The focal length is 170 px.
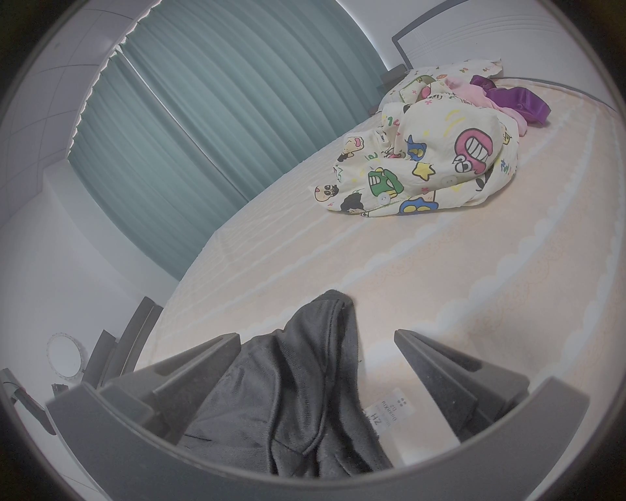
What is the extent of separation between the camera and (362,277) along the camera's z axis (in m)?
0.160

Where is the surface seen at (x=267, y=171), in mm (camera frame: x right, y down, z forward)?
(-397, -695, 1369)

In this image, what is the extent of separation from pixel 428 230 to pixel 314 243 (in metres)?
0.155

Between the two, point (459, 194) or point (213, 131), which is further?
point (213, 131)

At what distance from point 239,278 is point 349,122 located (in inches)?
58.61

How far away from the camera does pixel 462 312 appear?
8.6 centimetres

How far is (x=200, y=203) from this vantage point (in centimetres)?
145.0

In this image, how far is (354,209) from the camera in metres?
0.227

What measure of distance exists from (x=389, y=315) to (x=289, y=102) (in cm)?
156.1

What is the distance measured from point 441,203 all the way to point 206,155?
170.0cm

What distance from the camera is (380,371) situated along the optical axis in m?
0.094

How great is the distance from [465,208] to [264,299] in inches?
10.44

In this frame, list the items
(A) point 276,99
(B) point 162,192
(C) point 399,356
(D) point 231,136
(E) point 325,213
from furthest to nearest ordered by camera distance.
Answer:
(B) point 162,192
(D) point 231,136
(A) point 276,99
(E) point 325,213
(C) point 399,356

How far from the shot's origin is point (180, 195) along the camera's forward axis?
1.371m

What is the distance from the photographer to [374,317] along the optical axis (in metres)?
0.124

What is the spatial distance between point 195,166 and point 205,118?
1.404 feet

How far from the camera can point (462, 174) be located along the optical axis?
112 mm

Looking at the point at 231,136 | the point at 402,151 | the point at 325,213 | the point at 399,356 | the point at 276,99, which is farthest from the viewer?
the point at 231,136

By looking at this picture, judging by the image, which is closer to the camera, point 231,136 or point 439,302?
point 439,302

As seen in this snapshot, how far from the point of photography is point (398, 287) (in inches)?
5.11

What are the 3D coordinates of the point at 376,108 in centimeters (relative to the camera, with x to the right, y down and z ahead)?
(50.9, -113.5, 105.4)

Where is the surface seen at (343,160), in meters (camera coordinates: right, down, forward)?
(0.051, -0.149, 0.257)

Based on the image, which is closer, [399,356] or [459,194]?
[399,356]
